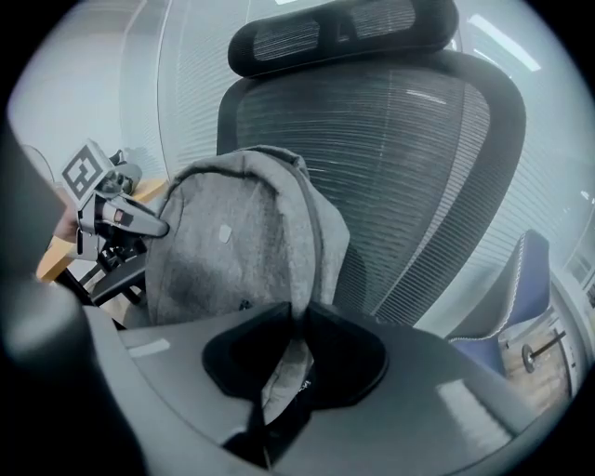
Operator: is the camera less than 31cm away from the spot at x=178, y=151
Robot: No
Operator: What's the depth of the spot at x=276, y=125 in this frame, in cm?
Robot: Depth: 22.8cm.
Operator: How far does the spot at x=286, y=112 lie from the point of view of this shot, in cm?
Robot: Roughly 21.0cm from the viewpoint.
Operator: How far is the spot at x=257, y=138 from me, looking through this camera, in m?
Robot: 0.256m from the camera.
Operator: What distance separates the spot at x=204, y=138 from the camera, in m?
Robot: Roughly 0.380m from the viewpoint.
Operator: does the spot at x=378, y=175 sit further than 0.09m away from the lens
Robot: Yes
